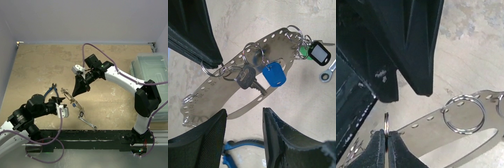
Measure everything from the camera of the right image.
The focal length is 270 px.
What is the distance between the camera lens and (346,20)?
19.1cm

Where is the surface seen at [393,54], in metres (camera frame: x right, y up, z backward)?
(-0.017, 0.018, -0.165)

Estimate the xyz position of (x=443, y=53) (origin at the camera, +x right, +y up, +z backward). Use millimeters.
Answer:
(36, 50, -433)

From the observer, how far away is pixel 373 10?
14.9 cm

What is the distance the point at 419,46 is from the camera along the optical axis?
0.178 meters

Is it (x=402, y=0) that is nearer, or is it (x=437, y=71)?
(x=402, y=0)

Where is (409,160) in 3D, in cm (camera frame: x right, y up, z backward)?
(-0.4, -2.8, -9.8)

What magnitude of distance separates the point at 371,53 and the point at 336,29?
1.25 inches

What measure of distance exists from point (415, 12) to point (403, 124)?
0.226 meters

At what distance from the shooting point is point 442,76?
1.345ft

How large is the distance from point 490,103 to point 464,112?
0.016 metres

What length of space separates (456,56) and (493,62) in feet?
0.182

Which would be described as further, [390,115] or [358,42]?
[390,115]

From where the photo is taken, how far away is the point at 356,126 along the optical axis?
384 mm

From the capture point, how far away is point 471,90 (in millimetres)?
390

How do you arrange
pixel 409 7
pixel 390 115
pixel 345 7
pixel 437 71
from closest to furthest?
pixel 409 7 < pixel 345 7 < pixel 390 115 < pixel 437 71

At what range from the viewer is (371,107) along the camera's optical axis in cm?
39.9

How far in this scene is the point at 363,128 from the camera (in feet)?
1.254

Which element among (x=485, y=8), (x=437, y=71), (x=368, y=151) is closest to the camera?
(x=368, y=151)

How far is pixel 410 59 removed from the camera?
172mm

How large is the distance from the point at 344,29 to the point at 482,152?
22.8 centimetres

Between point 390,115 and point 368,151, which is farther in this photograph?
point 390,115

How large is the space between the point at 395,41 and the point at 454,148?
0.220 m
